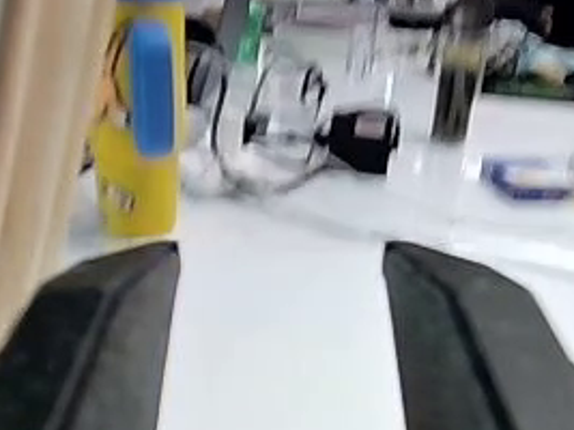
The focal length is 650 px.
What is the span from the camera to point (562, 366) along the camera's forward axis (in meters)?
0.065

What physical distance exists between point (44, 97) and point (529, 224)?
0.602 metres

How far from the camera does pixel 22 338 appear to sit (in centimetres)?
6.7

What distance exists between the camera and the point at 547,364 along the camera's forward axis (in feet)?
0.214

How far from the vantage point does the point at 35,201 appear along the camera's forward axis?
5.45 inches

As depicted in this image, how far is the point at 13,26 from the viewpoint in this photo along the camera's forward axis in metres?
0.120

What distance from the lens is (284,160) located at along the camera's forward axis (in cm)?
77.5

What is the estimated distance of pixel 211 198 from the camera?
0.674m

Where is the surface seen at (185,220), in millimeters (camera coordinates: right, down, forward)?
(-96, 5, 614)

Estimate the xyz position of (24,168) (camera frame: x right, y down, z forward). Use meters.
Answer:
(-0.054, -0.010, 0.134)

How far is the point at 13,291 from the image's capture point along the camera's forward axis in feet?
0.469

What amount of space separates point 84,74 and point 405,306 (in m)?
0.087

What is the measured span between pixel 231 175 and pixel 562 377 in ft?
2.024

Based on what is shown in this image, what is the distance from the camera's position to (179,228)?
23.49 inches

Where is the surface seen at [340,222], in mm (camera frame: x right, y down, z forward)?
(52, 8, 637)

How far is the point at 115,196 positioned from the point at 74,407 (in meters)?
0.518
